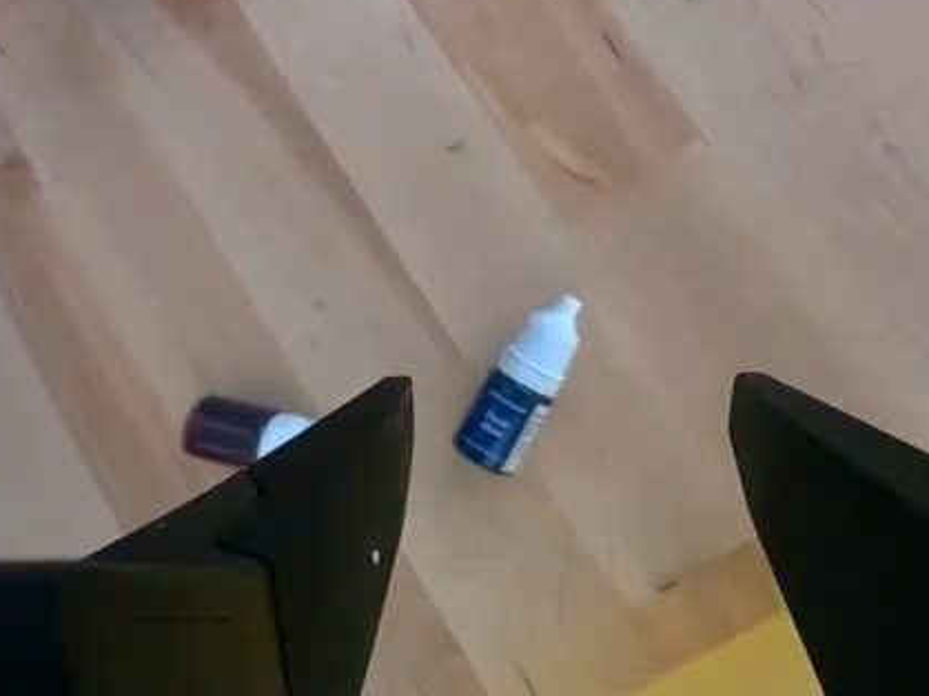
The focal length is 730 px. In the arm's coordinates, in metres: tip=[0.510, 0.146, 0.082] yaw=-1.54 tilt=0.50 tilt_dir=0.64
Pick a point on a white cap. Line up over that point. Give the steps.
White cap: pixel (546, 344)
Where the gripper would land: (653, 377)
Gap right in the picture ≈ -0.025 m
Gap up in the picture ≈ 0.009 m
Picture right, in the arm's axes = (cos(yaw), sin(yaw)) = (cos(-1.54), sin(-1.54)) = (0.031, -1.000)
Picture up, in the arm's axes = (-sin(yaw), cos(yaw)) = (1.000, 0.031)
Move = gap right × picture right + gap up × picture up = -0.025 × (0.031, -1.000) + 0.009 × (1.000, 0.031) = (0.008, 0.025) m
New position = tip + move = (0.510, 0.146) + (0.008, 0.025) = (0.518, 0.171) m
Distance to move = √(0.008² + 0.025²) = 0.026 m
Lined up before the move (within 0.02 m)? 0.026 ≥ 0.02, so no
